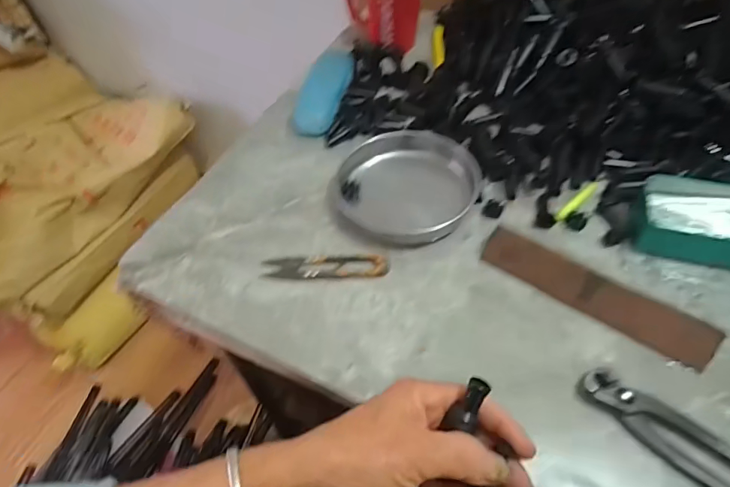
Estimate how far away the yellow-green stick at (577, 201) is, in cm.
43.7
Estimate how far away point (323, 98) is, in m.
0.56
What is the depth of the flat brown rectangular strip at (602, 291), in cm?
36.6
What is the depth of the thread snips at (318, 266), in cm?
41.2
